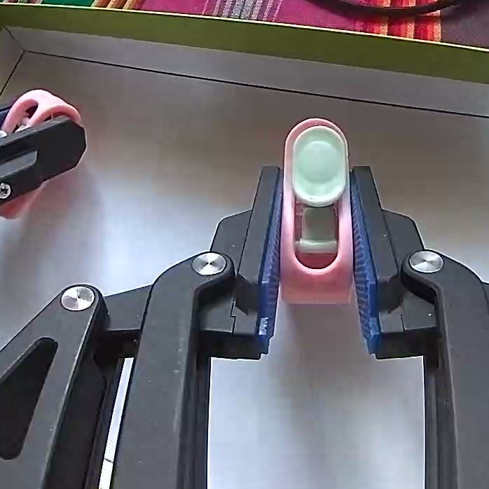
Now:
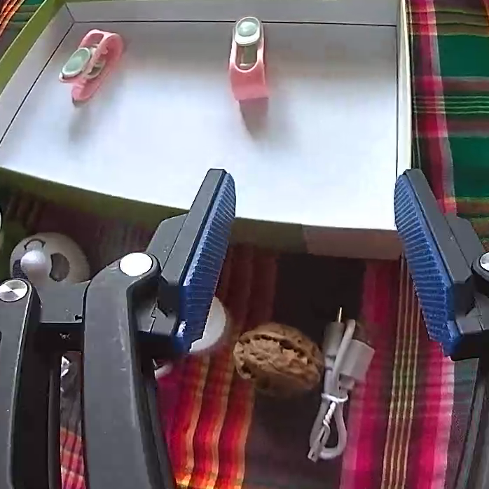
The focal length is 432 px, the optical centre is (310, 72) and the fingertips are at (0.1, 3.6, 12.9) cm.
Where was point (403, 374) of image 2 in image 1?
out of view
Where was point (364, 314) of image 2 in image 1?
out of view
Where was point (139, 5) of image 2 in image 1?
[120, 46]
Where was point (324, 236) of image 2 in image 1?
out of view
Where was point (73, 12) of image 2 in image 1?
[20, 40]
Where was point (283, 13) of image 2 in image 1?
[379, 91]
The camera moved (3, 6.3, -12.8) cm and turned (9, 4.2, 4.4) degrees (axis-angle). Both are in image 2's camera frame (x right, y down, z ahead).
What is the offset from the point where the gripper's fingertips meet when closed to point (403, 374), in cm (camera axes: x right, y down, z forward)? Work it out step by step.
Same point in image 1: out of view, so can't triangulate
Depth ≈ 13.4 cm
Right of the camera ≈ 3.6 cm
Down from the camera ≈ 11.7 cm
Offset = (right, down, depth) − fingertips = (3.6, 11.7, 13.4) − (0.1, 3.6, 12.9) = (3.5, 8.1, 0.5) cm
Between the fingers? no
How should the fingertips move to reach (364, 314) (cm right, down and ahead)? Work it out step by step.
Same point in image 1: out of view, so can't triangulate
Depth ≈ 15.3 cm
Right of the camera ≈ 2.2 cm
Down from the camera ≈ 9.7 cm
Offset = (right, down, depth) − fingertips = (2.2, 9.7, 15.3) − (0.1, 3.6, 12.9) = (2.1, 6.1, 2.4) cm
Between the fingers? no
